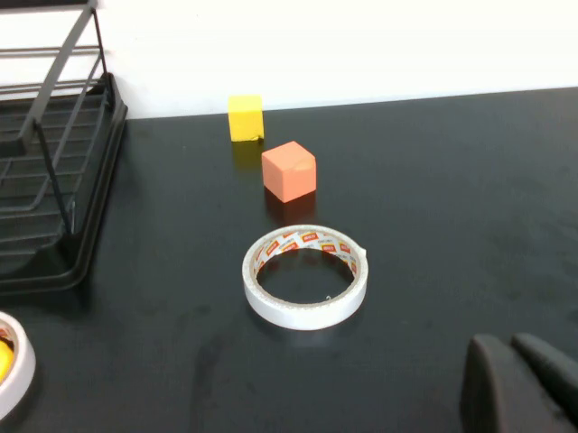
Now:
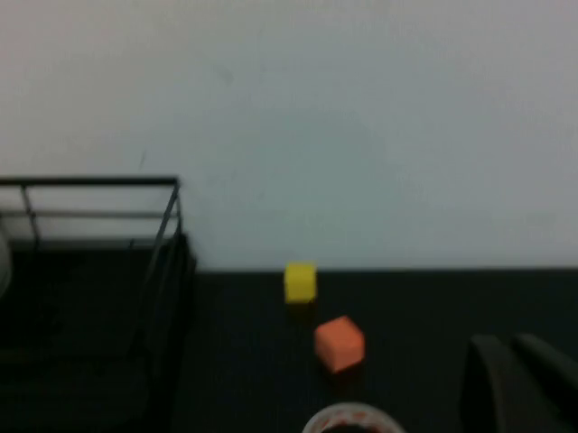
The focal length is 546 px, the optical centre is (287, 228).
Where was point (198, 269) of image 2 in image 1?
[130, 117]
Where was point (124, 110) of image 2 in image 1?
out of view
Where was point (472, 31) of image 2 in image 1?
out of view
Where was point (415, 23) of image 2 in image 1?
out of view
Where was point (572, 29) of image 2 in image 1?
out of view
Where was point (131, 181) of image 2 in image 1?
[38, 2]
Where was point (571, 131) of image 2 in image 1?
out of view
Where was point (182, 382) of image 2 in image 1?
[107, 217]
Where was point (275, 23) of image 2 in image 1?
out of view
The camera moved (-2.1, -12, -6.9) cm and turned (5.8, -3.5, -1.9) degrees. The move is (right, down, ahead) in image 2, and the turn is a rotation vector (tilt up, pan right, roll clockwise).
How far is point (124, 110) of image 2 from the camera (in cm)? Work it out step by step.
Match in image 1: out of view, so can't triangulate
Estimated depth ≈ 60.3 cm
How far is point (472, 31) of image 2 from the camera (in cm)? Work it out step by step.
Match in image 1: out of view, so can't triangulate
Estimated depth ≈ 55.7 cm
